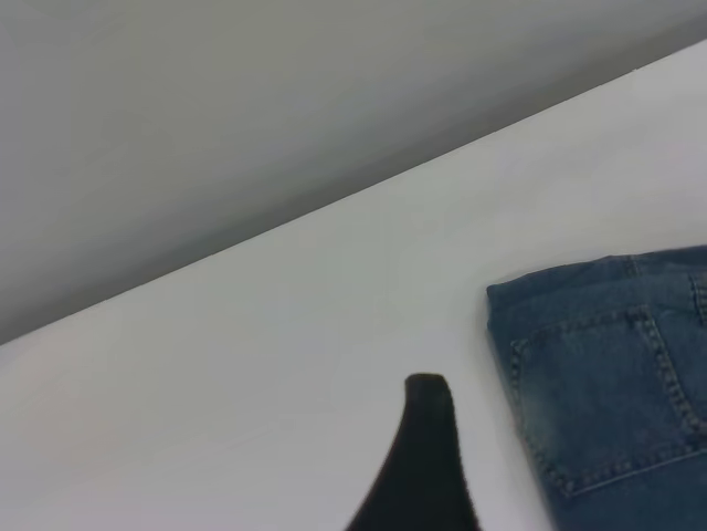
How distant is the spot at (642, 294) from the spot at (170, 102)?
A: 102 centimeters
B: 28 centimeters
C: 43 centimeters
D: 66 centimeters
C
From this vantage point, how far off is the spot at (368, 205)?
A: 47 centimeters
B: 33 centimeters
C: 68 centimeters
C
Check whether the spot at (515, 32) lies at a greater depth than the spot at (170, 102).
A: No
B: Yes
B
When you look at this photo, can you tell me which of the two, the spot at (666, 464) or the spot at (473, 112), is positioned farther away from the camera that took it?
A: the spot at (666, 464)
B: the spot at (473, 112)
B
